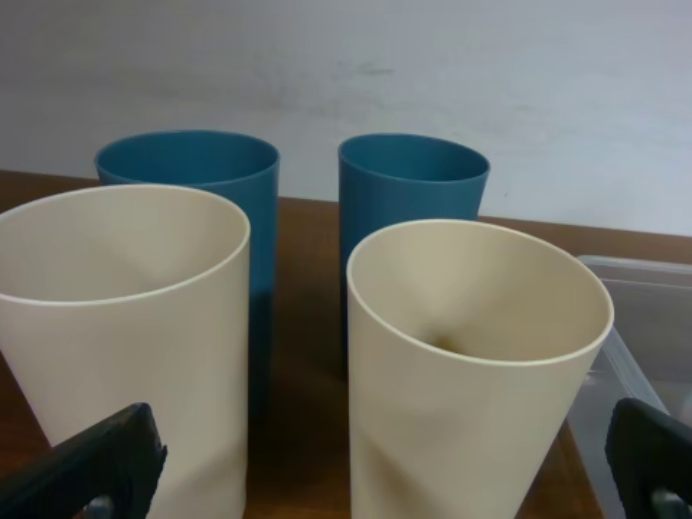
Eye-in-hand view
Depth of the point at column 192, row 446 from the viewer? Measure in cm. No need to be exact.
18 cm or so.

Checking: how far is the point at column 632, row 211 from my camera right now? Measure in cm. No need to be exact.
Roughly 61 cm from the viewpoint.

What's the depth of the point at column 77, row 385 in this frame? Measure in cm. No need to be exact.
Close to 16 cm.

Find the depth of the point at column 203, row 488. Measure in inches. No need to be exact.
Looks like 8 in.

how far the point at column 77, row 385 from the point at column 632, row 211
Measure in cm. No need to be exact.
They're about 66 cm apart.

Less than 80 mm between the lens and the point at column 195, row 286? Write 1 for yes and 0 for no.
0

